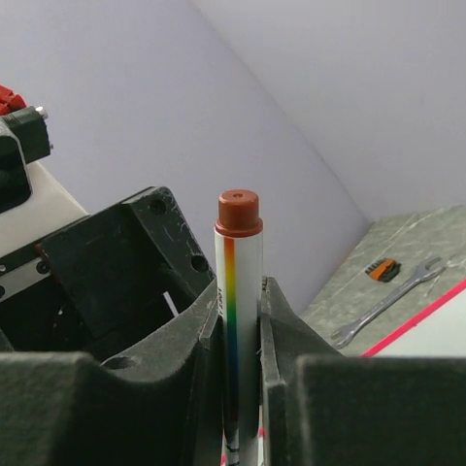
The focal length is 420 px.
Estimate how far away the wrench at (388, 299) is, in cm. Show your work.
Real size ~ 21.3 cm
Endpoints: (337, 339), (441, 259)
Apparent size = sqrt((441 - 337)**2 + (339 - 259)**2) = 131 px
Depth = focal length * real size / apparent size = 420 * 21.3 / 131 = 68.3 cm
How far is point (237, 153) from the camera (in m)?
0.87
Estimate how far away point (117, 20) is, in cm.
78.8
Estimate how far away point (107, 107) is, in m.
0.77
